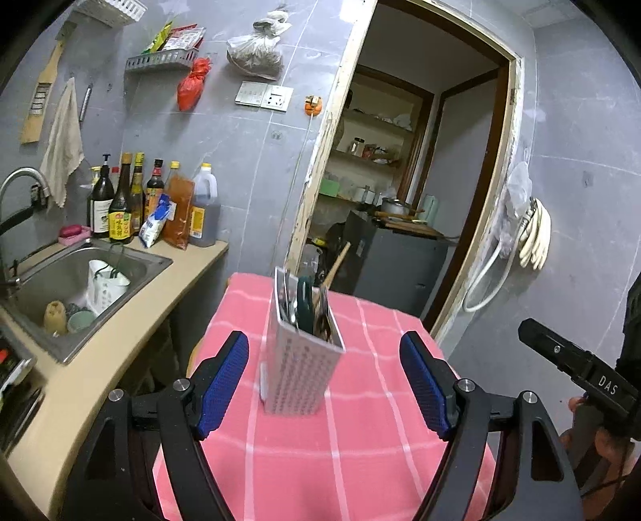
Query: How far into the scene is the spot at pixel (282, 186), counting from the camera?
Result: 723 millimetres
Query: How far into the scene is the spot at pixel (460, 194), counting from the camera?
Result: 1239 millimetres
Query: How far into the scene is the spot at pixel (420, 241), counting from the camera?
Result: 1212 millimetres
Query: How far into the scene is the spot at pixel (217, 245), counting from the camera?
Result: 725 millimetres
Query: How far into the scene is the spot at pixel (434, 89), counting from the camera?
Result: 1511 millimetres
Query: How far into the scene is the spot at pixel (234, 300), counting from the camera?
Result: 448 millimetres
